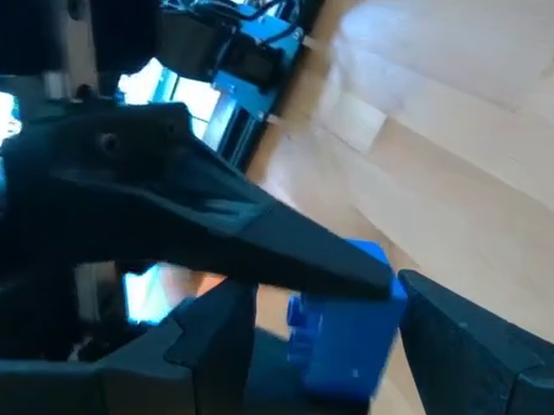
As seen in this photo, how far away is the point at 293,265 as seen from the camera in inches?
3.70

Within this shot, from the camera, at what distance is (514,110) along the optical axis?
0.30 metres

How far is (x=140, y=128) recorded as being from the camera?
4.43 inches

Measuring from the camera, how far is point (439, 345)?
0.08 meters

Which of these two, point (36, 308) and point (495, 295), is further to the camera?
point (495, 295)

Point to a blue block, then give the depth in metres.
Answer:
(344, 331), 0.105 metres

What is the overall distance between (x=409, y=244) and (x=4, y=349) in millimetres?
312

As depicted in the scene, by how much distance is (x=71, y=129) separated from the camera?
94 millimetres

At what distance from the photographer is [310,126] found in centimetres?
50.5

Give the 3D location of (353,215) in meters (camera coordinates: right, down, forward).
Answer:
(0.080, 0.009, 0.419)

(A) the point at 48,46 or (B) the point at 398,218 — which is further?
(B) the point at 398,218

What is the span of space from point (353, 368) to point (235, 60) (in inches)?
18.34

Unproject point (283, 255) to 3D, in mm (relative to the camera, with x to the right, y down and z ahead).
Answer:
(2, 11, 93)

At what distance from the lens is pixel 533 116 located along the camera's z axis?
11.33 inches

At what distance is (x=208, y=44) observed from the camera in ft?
1.54

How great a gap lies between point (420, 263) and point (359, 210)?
0.299ft

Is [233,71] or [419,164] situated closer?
[419,164]

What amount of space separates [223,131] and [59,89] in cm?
53.9
